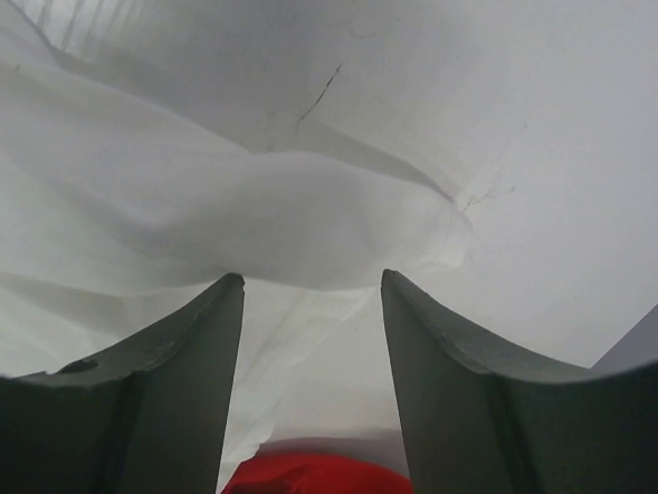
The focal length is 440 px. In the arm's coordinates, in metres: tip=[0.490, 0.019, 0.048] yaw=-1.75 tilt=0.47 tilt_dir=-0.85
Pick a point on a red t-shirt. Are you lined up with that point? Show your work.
Red t-shirt: at (289, 472)
Where the gripper would land: (292, 244)
Error right in the picture ≈ -0.006 m
Error up in the picture ≈ -0.146 m
Picture right, in the arm's axes = (cos(yaw), sin(yaw)) = (cos(-1.75), sin(-1.75)) = (-0.178, -0.984)
Picture up, in the arm's axes = (-sin(yaw), cos(yaw)) = (0.984, -0.178)
Move = error right × picture right + error up × picture up = -0.006 × (-0.178, -0.984) + (-0.146) × (0.984, -0.178) = (-0.143, 0.032) m
New position = tip + move = (0.490, 0.019) + (-0.143, 0.032) = (0.347, 0.051) m
Distance to move = √((-0.143)² + 0.032²) = 0.147 m
Lined up (within 0.02 m)? 0.147 ≥ 0.02, so no
